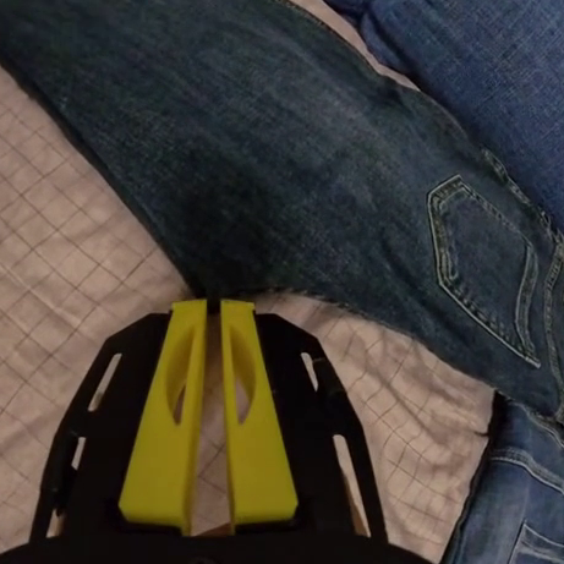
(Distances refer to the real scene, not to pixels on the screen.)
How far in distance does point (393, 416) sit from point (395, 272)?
151mm

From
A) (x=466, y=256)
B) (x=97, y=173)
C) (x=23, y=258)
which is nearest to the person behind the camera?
(x=23, y=258)

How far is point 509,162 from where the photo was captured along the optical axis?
0.56 m

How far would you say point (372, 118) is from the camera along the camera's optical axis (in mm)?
444

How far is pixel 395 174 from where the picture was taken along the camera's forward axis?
41.4 centimetres

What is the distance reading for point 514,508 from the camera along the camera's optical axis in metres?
0.34

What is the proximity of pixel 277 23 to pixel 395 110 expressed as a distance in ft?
0.72

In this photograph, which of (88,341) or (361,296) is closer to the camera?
(88,341)

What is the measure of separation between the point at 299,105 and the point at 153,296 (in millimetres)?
279

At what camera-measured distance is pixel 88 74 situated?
272mm

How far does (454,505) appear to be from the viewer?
1.104ft

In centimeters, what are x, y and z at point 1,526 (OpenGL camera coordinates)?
(-18.1, -16.2, -14.1)

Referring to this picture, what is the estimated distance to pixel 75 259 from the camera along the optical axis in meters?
0.23

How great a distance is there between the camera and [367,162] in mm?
399

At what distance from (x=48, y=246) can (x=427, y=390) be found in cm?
40.6

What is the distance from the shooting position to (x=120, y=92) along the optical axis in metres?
0.28

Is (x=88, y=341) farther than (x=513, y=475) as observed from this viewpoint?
No

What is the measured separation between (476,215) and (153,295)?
1.475 ft

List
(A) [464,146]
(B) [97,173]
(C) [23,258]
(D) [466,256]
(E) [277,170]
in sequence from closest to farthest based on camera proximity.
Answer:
(C) [23,258] < (B) [97,173] < (E) [277,170] < (D) [466,256] < (A) [464,146]

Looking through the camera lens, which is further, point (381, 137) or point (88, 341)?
point (381, 137)

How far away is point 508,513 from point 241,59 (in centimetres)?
65.2

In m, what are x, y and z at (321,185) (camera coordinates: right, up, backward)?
(0.042, 0.099, -0.351)

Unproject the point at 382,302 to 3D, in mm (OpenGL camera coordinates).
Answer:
(104, -20, -352)
